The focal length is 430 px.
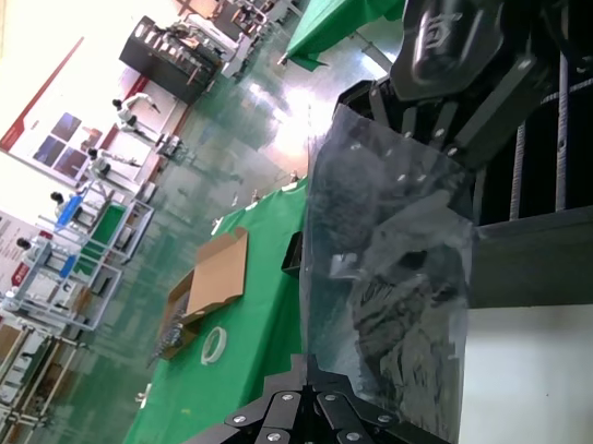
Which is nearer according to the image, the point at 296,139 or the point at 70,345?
the point at 296,139

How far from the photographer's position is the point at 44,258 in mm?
5794

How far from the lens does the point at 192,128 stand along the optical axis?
7.551m

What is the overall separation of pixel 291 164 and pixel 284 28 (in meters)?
3.072

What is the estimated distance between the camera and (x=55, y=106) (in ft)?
23.299

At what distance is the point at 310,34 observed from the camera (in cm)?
171.7

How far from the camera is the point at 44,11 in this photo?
719.4 cm

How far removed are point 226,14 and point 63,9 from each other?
3258 millimetres

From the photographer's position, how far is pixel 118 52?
753.0 centimetres

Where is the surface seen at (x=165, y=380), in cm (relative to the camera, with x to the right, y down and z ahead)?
(-37.0, 44.6, 120.6)

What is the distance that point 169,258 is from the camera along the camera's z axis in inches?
193.48

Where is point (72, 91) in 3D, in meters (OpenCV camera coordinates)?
(-3.880, -2.273, 7.243)

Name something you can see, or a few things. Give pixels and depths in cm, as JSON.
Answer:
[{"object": "bag", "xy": [394, 280], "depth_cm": 20.4}]

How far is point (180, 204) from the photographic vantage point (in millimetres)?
5654

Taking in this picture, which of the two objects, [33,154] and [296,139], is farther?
[33,154]

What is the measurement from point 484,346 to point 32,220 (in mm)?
7631

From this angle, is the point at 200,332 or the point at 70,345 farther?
the point at 70,345

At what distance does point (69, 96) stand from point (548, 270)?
8297 millimetres
